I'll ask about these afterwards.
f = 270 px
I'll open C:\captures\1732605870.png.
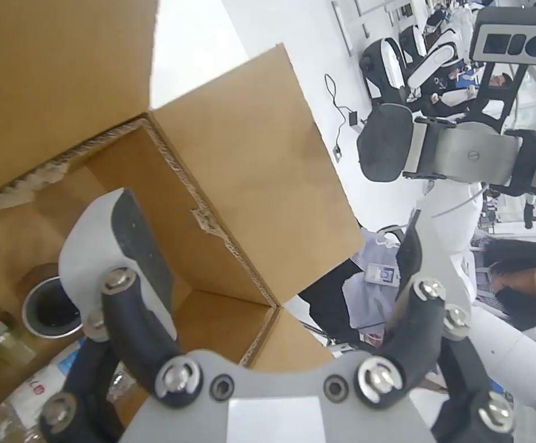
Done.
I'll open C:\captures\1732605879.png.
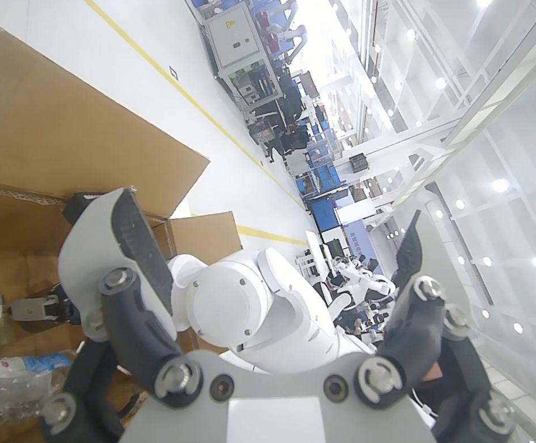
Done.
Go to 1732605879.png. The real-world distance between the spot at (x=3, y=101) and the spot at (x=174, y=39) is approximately 3525 mm.
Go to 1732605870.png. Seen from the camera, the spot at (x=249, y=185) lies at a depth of 248 mm.
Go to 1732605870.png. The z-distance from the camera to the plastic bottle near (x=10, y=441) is 223 mm.
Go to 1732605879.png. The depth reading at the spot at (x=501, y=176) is 5721 mm.
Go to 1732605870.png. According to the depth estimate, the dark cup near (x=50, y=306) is 232 mm from the camera.
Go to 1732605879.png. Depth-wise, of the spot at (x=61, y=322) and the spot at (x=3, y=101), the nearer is the spot at (x=3, y=101).
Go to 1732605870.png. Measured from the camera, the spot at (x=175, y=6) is 397 mm away.
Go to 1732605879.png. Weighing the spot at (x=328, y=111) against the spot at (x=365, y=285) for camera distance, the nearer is the spot at (x=365, y=285).
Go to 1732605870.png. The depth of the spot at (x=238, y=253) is 267 mm.
